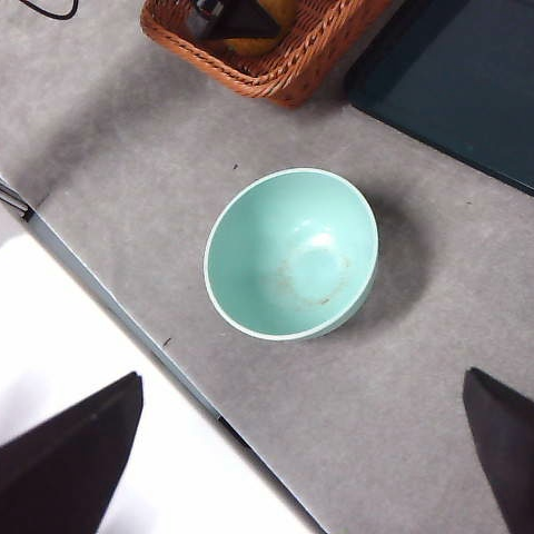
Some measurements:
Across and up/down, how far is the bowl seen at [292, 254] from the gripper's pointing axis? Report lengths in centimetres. 0.9 cm to the left; 5.8 cm down
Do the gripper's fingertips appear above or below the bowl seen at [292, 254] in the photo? below
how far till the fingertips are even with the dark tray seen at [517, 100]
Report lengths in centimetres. about 27.9 cm
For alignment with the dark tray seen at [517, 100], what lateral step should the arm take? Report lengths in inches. 6.1 in to the right
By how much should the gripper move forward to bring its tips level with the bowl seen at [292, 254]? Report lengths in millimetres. about 255 mm
